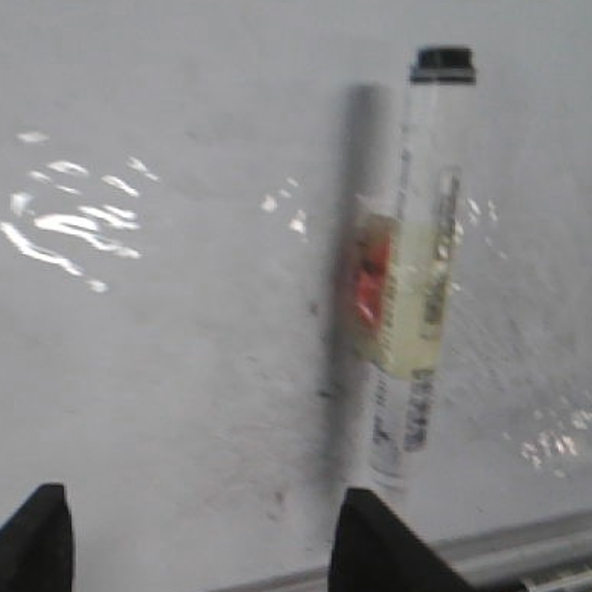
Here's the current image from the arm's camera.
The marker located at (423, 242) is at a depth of 19 cm.
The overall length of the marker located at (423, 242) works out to 12 cm.
